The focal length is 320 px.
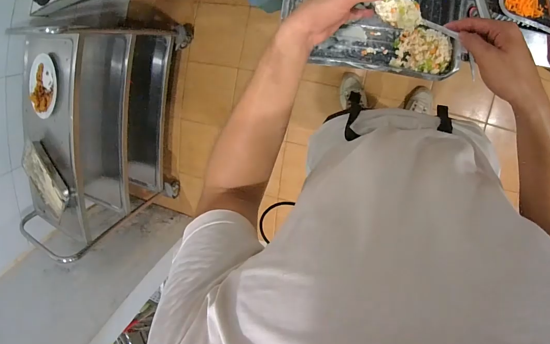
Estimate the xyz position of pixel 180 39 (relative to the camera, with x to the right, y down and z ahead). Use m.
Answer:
(-0.488, -0.608, 1.396)

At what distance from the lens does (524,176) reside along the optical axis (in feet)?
0.996

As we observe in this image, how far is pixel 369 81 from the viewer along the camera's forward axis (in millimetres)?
1340

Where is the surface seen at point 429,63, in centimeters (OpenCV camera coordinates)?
(28.0, -20.5, 51.9)

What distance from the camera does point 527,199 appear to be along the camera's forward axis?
31.2cm

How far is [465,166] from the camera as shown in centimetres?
31.2

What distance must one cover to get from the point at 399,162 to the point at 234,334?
22.5 cm

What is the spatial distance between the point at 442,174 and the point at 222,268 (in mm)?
228

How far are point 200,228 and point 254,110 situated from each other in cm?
15.3

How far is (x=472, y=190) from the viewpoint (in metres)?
0.265

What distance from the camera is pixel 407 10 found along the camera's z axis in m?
0.316

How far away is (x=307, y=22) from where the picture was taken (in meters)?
0.338

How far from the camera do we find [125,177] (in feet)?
4.236

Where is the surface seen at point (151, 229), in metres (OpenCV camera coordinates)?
(-0.715, 0.314, 1.700)

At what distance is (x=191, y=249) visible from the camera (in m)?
0.312
